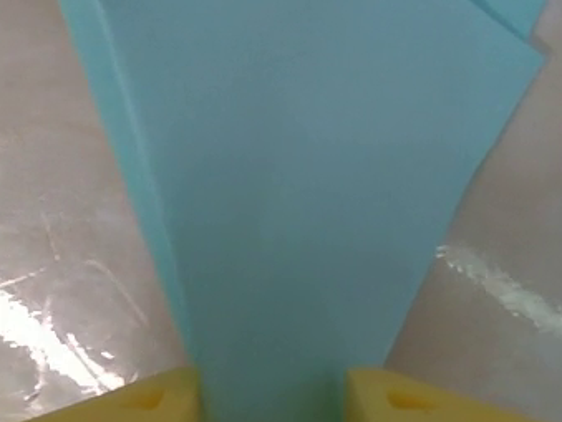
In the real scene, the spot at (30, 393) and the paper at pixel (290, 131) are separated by 63 mm, point to point.
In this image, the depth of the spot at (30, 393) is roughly 113 mm.
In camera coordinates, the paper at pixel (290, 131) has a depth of 103 mm.
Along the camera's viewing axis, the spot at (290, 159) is 104 mm out.
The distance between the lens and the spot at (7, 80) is 106 mm.
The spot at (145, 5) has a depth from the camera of 101 mm.
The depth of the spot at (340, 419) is 110 mm.
